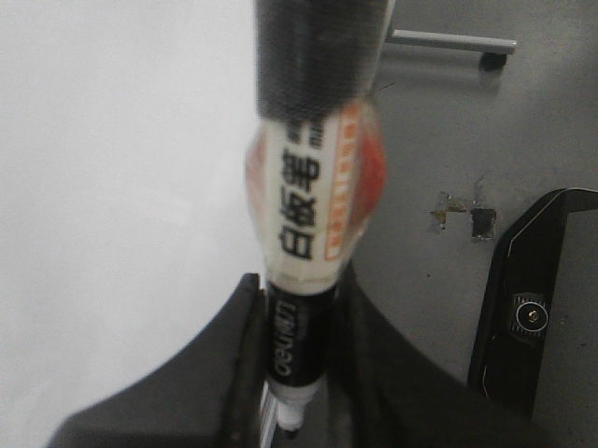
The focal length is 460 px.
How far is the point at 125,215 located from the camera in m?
0.29

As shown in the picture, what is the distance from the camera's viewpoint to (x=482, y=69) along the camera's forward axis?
111.9 cm

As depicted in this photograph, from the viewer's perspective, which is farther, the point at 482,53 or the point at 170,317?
the point at 482,53

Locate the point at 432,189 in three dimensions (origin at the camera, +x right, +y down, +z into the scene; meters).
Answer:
(0.309, -0.031, 1.072)

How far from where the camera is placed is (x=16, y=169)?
256 millimetres

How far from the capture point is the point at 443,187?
106.8cm

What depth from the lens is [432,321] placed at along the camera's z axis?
1.00 metres

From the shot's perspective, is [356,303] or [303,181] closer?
[303,181]

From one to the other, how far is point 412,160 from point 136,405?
1.09 m

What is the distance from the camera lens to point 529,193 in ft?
3.34

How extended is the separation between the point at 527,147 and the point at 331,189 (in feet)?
3.62

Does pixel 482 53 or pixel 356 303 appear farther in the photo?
pixel 482 53

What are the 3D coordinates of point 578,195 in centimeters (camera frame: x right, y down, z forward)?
(51.8, -1.5, 85.7)

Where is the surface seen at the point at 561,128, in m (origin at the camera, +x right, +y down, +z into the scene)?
(0.585, -0.168, 1.035)

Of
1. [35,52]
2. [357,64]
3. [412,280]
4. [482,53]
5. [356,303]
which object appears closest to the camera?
[357,64]

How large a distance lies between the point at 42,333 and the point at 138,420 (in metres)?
0.26

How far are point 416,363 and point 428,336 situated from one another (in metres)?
0.99

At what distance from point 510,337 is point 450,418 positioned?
35.78 inches

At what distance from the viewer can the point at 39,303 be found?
269mm

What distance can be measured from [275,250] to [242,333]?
1.8 cm

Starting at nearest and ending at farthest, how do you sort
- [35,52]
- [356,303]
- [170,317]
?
1. [356,303]
2. [35,52]
3. [170,317]

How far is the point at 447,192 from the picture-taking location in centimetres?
106.3

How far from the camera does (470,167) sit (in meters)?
1.06
